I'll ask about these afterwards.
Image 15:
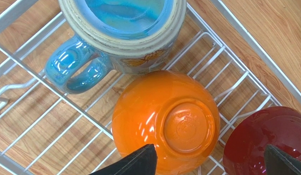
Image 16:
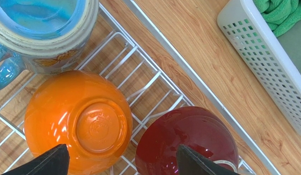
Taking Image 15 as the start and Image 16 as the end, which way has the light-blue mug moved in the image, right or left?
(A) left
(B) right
A
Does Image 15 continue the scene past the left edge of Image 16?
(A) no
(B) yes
B
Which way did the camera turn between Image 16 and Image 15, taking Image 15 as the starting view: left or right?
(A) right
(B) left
A
